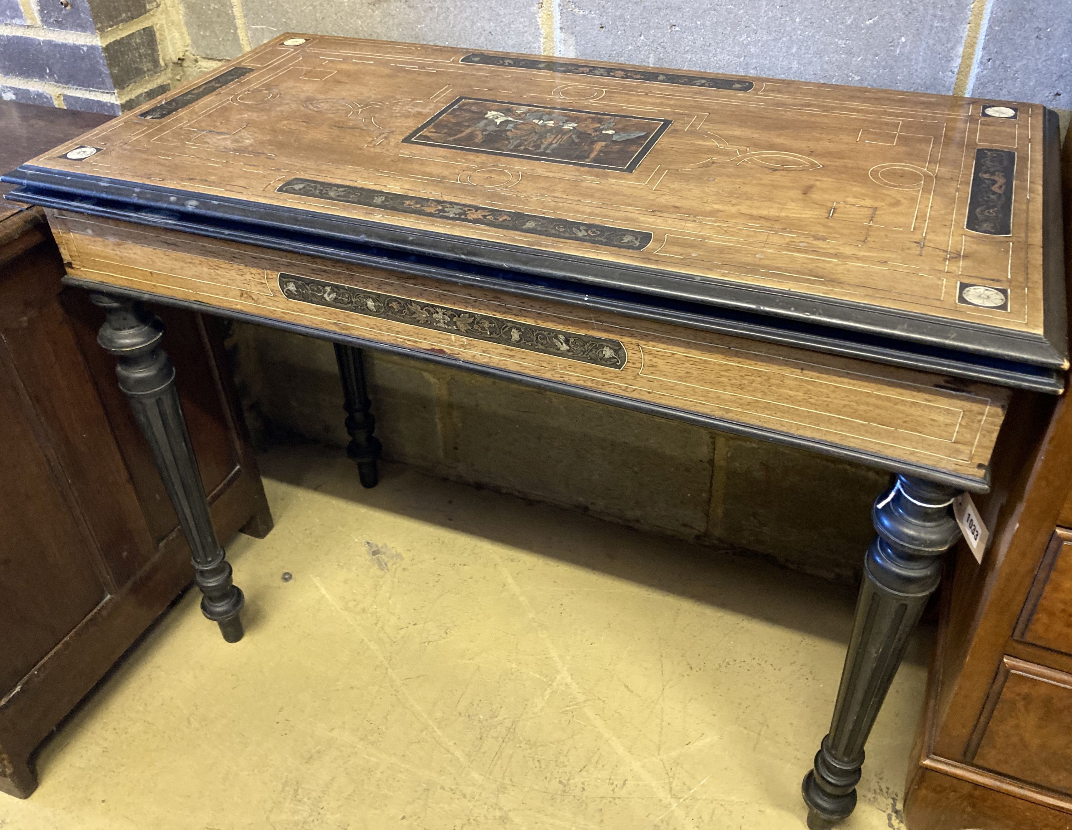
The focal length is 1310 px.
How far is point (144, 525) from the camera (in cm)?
141.3
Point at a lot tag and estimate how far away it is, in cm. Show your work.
Pixel: (971, 525)
Endpoints: (959, 494), (982, 563)
Size in pixels = √((982 − 959)² + (563 − 494)²) = 73 px
Physical size ≈ 5.5 cm
Depth = focal length × physical size ÷ size in pixels = 1310 × 5.5 ÷ 73 = 98.7 cm
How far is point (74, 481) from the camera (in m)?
1.29
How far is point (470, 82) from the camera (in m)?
1.29
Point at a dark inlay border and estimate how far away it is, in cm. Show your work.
Pixel: (469, 214)
Endpoints: (276, 188), (649, 242)
Size in pixels = √((649 − 276)² + (242 − 188)²) = 377 px
Physical size ≈ 29.5 cm
Depth = focal length × physical size ÷ size in pixels = 1310 × 29.5 ÷ 377 = 102.5 cm
